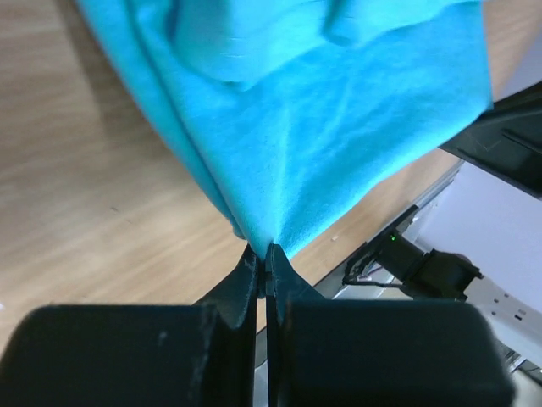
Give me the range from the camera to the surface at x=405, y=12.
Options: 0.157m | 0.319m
0.157m
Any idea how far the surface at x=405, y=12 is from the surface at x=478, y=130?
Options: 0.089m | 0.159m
0.089m
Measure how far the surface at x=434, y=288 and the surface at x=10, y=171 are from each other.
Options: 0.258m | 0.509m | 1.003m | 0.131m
0.509m
